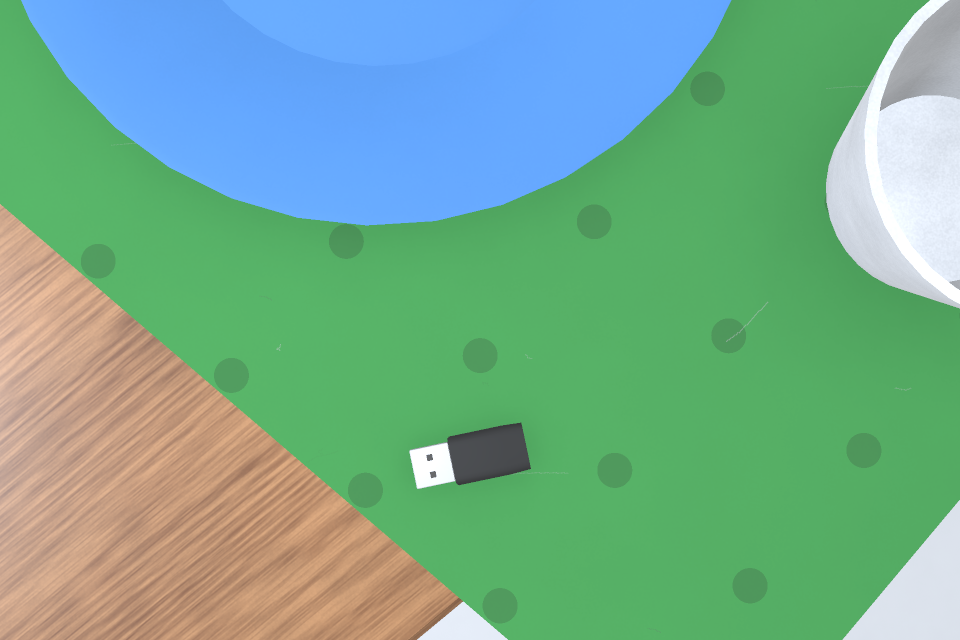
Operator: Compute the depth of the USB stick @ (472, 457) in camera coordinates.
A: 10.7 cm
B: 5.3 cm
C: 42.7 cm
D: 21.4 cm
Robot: C
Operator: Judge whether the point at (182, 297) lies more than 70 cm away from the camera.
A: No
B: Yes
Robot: A
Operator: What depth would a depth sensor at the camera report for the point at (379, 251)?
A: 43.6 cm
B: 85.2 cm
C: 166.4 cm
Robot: A
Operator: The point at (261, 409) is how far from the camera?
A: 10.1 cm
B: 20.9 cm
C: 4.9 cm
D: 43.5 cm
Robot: D
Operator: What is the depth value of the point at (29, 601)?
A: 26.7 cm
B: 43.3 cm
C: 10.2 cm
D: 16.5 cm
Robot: B
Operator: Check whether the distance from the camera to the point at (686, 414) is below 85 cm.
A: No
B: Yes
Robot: B
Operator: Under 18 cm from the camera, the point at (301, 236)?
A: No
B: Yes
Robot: A
